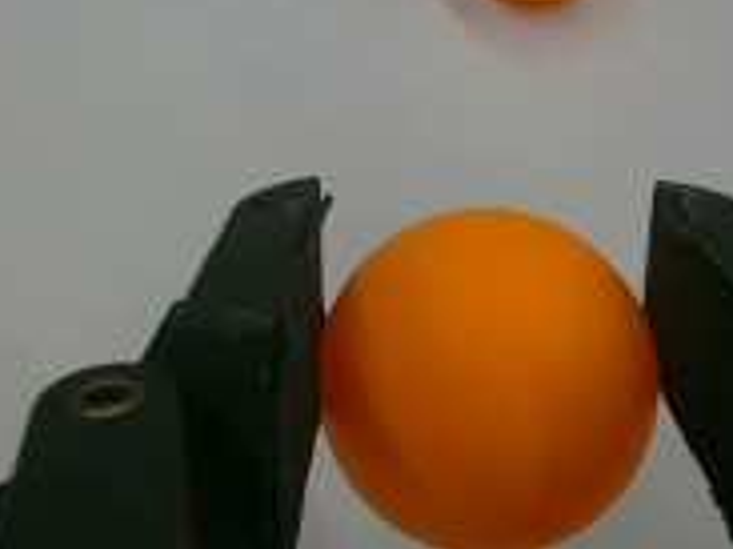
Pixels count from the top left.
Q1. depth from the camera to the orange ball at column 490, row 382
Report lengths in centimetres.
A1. 8.0 cm

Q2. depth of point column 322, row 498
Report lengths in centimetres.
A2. 17.1 cm

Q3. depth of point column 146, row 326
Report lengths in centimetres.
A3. 18.5 cm

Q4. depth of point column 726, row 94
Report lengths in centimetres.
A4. 23.2 cm

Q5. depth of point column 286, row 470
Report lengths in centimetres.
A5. 7.7 cm

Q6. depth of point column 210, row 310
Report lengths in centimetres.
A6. 7.6 cm

